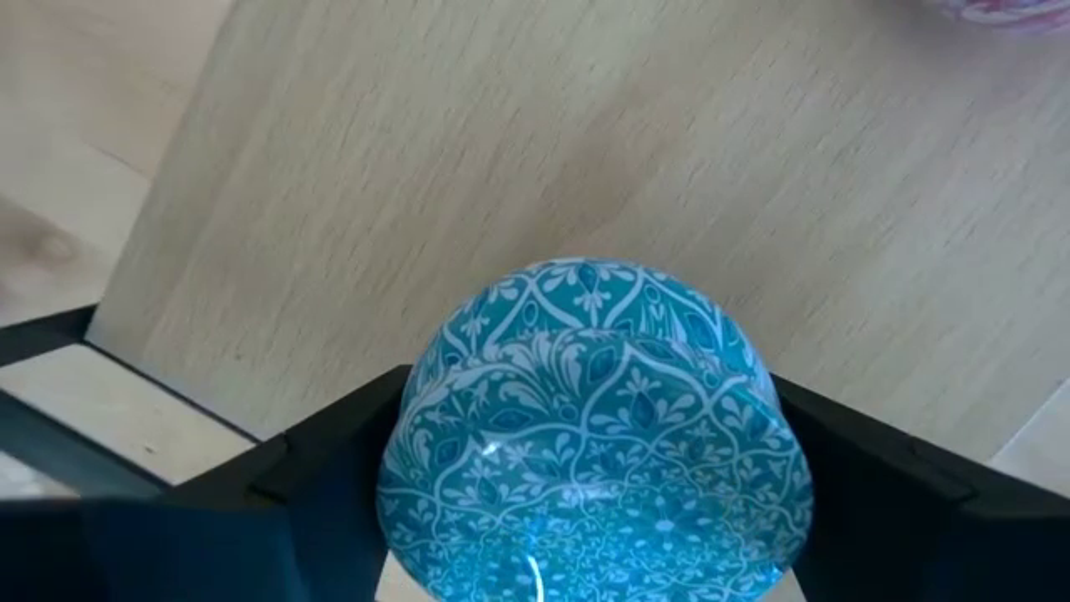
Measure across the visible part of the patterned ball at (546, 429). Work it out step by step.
Real span ~ 5.0 cm
Edge pixels: (395, 429), (788, 429)
Span in the image = 788 - 395 = 393 px
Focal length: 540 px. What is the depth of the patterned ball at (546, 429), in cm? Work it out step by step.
Depth = focal length * real span / span in the image = 540 * 5.0 / 393 = 6.9 cm
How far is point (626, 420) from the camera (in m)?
0.065
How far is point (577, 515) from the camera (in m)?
0.070
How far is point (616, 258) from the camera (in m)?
0.116
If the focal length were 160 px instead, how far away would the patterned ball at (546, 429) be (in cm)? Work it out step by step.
Depth = focal length * real span / span in the image = 160 * 5.0 / 393 = 2.0 cm
